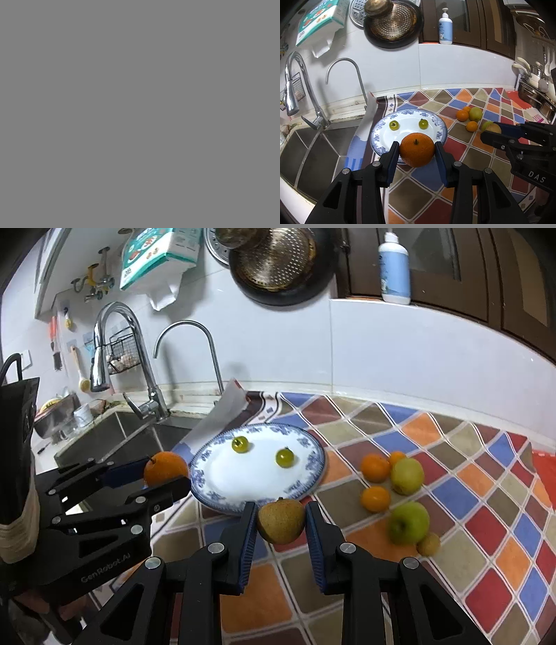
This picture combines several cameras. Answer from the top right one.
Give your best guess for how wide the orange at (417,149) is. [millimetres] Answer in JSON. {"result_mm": 38}
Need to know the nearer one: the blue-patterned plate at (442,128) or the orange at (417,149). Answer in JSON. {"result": "orange"}
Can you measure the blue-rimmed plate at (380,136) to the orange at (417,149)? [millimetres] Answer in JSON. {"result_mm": 218}
